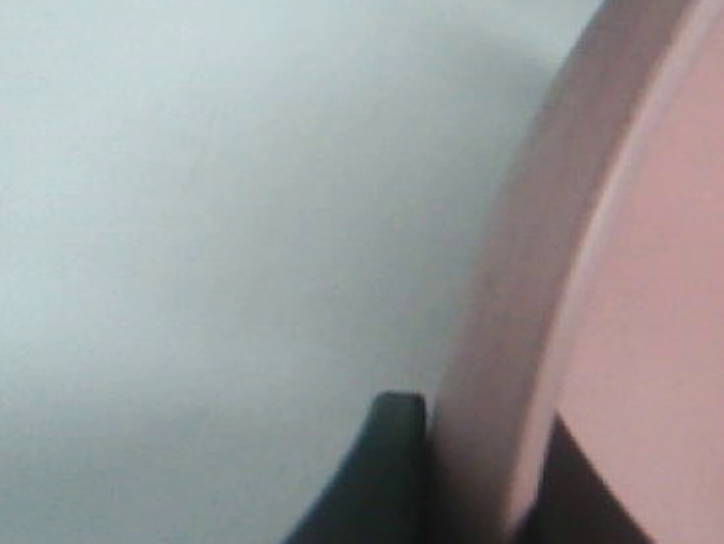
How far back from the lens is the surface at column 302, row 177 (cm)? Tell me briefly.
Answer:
Estimated at 24 cm.
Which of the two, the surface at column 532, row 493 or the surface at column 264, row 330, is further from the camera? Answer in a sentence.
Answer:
The farther one is the surface at column 264, row 330.
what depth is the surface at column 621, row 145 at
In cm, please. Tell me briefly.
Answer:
Looks like 8 cm.
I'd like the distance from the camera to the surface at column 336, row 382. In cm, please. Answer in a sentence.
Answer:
The depth is 25 cm.
